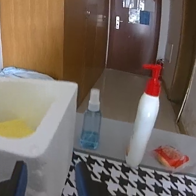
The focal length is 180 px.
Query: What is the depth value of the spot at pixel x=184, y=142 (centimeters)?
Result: about 45.8cm
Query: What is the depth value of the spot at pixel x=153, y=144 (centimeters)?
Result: about 43.7cm
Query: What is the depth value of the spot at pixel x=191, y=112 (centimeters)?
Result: about 177.4cm
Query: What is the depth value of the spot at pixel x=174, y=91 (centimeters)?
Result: about 271.9cm
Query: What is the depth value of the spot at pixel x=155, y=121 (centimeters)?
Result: about 212.2cm
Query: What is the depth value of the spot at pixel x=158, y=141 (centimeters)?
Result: about 45.1cm
